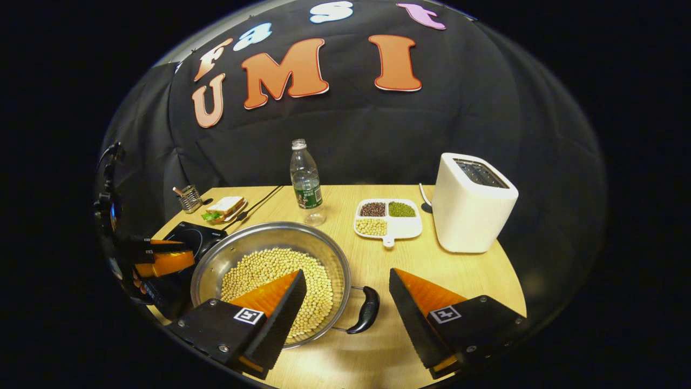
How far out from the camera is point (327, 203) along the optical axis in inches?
20.80

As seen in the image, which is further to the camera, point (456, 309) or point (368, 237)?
point (368, 237)

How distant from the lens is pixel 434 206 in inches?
15.36

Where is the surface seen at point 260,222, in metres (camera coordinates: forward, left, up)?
(0.457, 0.252, -0.079)

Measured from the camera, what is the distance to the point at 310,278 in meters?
0.257

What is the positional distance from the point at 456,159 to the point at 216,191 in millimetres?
1005

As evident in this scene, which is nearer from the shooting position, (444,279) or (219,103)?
(444,279)

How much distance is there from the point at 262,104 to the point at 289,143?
222 mm

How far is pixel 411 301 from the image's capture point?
9.0 centimetres

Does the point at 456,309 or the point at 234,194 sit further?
the point at 234,194

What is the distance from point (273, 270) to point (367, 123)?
0.553 m

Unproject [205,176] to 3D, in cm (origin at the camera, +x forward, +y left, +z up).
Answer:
(78.1, 85.5, 15.4)

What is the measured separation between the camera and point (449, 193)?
0.926ft

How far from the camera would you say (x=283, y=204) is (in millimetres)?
547

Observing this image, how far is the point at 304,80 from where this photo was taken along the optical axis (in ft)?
1.482

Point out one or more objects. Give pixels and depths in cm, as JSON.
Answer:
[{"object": "tabletop", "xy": [459, 269], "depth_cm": 24.7}]

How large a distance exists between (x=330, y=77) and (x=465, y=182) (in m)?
0.537

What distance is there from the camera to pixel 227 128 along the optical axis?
590mm
